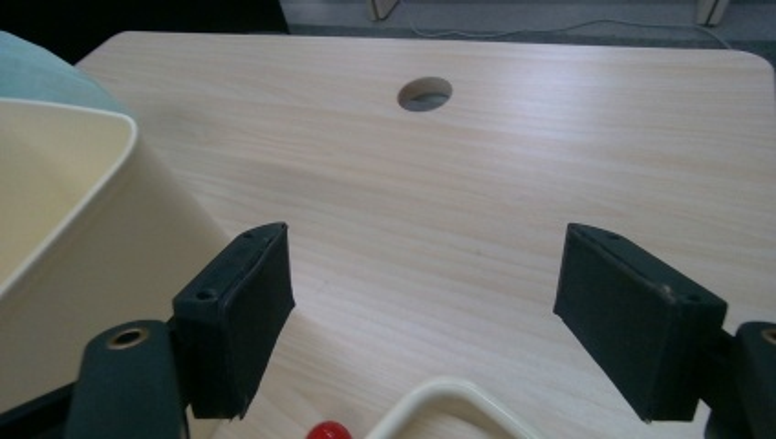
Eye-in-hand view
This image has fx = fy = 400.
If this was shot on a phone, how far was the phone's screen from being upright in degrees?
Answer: 52°
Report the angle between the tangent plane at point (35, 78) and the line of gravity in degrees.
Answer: 39°
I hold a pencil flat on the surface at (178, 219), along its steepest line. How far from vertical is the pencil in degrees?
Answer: 2°
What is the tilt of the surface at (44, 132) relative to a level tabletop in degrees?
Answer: 84°
